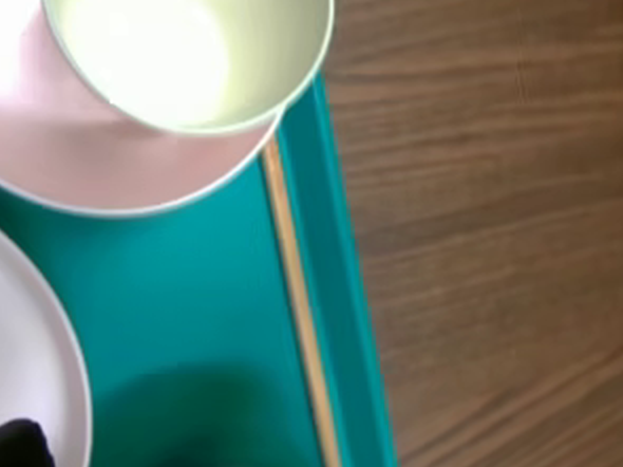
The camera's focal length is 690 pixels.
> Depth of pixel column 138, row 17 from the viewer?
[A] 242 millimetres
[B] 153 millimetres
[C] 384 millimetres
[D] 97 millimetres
A
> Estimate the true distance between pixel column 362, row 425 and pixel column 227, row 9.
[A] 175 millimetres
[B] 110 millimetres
A
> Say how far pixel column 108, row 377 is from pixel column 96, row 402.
10 millimetres
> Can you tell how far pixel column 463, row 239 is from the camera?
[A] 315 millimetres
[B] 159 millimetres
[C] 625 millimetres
A
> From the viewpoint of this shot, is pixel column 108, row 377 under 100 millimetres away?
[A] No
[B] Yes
A
